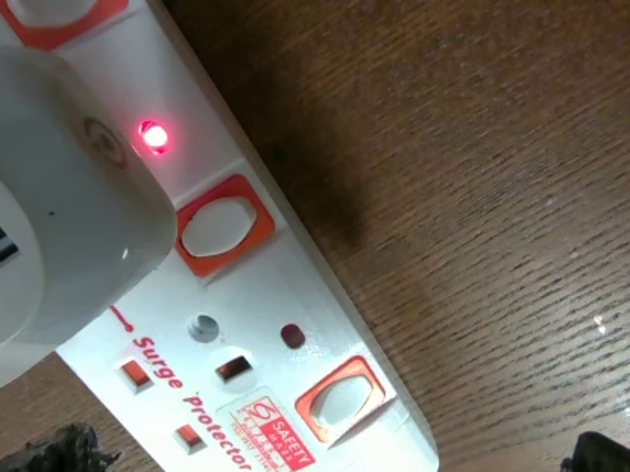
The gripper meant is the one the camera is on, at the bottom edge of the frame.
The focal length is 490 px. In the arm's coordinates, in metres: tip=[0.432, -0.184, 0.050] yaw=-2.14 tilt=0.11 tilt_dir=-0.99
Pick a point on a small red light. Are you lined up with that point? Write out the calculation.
Small red light: at (152, 131)
Where the gripper would land: (333, 369)
Gap right in the picture ~ -0.037 m
Gap up in the picture ~ 0.058 m
Picture right, in the arm's axes = (cos(yaw), sin(yaw)) = (cos(-2.14), sin(-2.14)) = (-0.539, -0.842)
Picture up, in the arm's axes = (-sin(yaw), cos(yaw)) = (0.842, -0.539)
Move = gap right * picture right + gap up * picture up = -0.037 * (-0.539, -0.842) + 0.058 * (0.842, -0.539) = (0.069, 0.000) m
Target = tip + move = (0.432, -0.184) + (0.069, 0.000) = (0.501, -0.184) m
Distance to move = sqrt(0.069**2 + 0.000**2) = 0.069 m
Lined up (within 0.02 m)? 0.069 >= 0.02, so no
